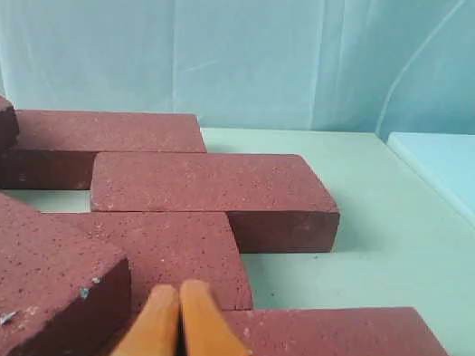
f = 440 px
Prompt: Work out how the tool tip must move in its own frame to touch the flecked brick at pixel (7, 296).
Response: 90 millimetres left; 57 millimetres down; 99 millimetres forward

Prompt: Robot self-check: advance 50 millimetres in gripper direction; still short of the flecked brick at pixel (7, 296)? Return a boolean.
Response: True

